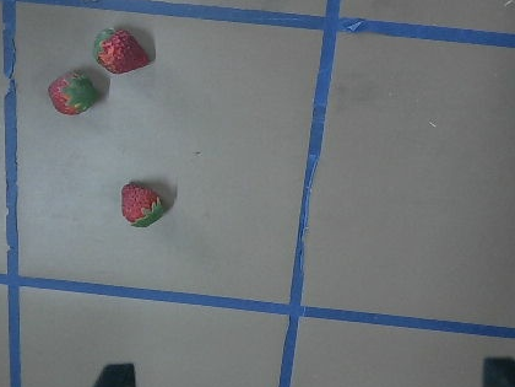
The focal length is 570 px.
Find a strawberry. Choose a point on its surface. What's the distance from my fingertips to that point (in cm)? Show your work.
Where the fingertips would meet: pixel (306, 374), depth ~ 16.0 cm
Strawberry: pixel (118, 50), depth ~ 40.8 cm
Ahead = object depth - fingertip depth = 40.8 - 16.0 = 24.8 cm
Right of the fingertips ~ -11.6 cm
Down from the fingertips ~ -14.2 cm
Straight-line distance = sqrt(ahead**2 + right**2 + down**2) = sqrt(24.8**2 + (-11.6)**2 + (-14.2)**2) = 30.8 cm
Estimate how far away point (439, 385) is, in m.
0.496
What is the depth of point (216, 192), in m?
0.461
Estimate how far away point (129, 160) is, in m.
0.458
